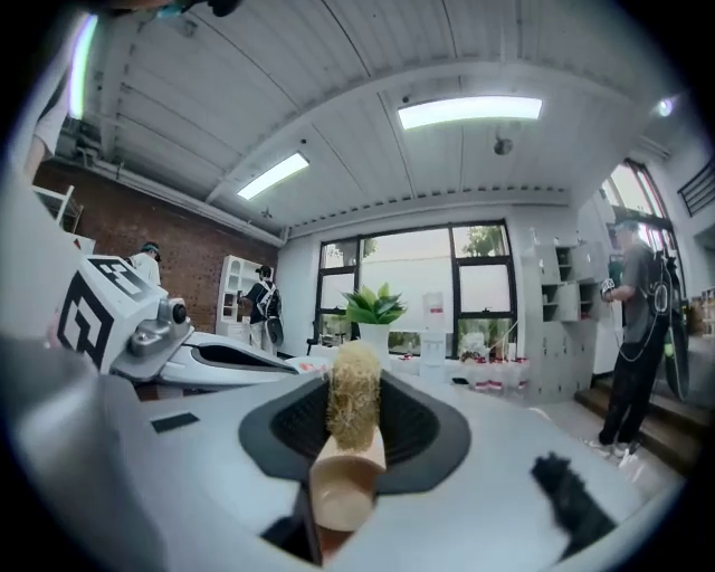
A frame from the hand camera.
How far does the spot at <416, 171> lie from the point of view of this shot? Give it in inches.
Roughly 77.8 in from the viewpoint.

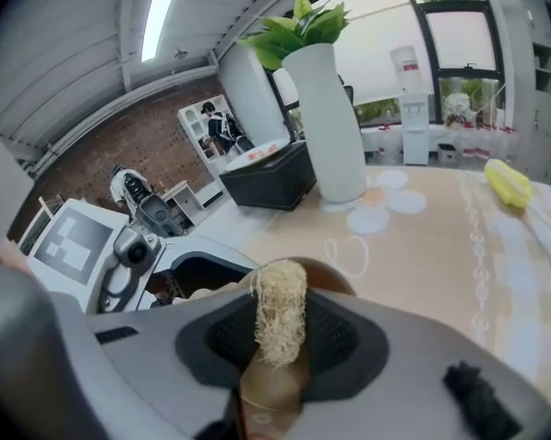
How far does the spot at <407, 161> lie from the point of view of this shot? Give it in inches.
Roughly 57.7 in from the viewpoint.

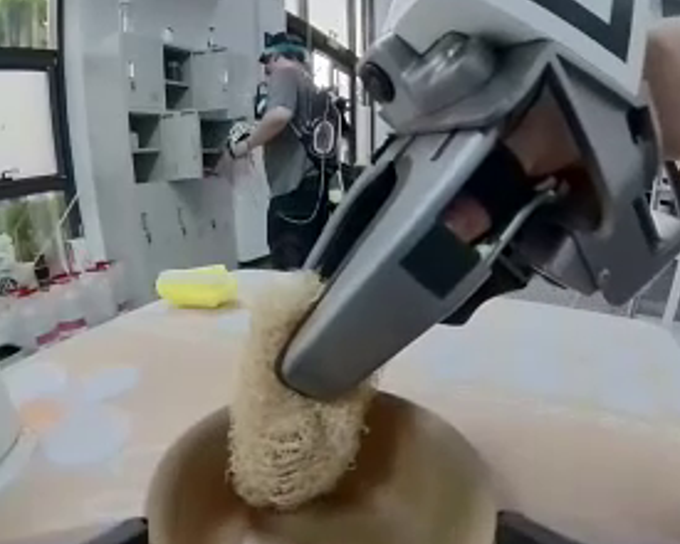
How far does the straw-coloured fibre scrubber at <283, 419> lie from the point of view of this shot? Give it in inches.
Roughly 5.3 in from the viewpoint.

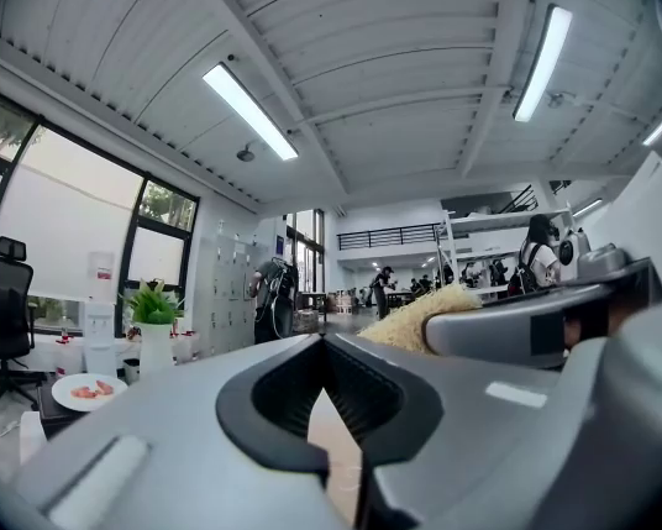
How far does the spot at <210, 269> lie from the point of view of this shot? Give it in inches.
Roughly 90.0 in from the viewpoint.

